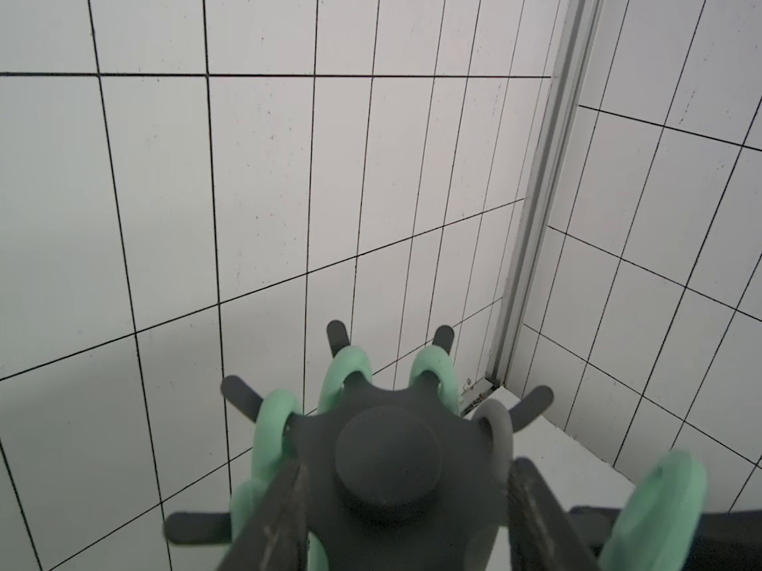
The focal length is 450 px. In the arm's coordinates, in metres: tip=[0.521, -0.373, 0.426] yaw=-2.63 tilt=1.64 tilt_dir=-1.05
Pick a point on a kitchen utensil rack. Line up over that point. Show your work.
Kitchen utensil rack: pixel (391, 464)
Going straight down, the gripper lands at: (404, 478)
Error right in the image ~ -0.003 m
Error up in the image ~ 0.003 m
Image right, in the arm's axes = (cos(yaw), sin(yaw)) = (cos(-2.63), sin(-2.63)) = (-0.872, -0.490)
Image up, in the arm's axes = (-sin(yaw), cos(yaw)) = (0.490, -0.872)
Move = error right * image right + error up * image up = -0.003 * (-0.872, -0.490) + 0.003 * (0.490, -0.872) = (0.004, -0.001) m
Goal = tip + move = (0.521, -0.373) + (0.004, -0.001) = (0.525, -0.374) m
Length of the move = sqrt(0.004**2 + (-0.001)**2) = 0.004 m
Lined up already (within 0.02 m)? 0.004 < 0.02, so yes
